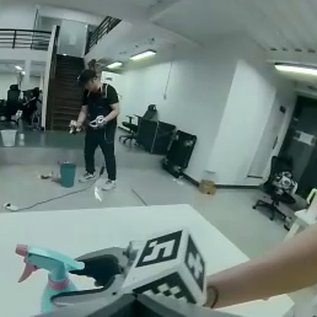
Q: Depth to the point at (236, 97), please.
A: 3.46m
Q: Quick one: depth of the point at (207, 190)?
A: 3.55m
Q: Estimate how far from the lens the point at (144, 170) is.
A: 3.93m
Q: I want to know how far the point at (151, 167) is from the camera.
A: 4.23m
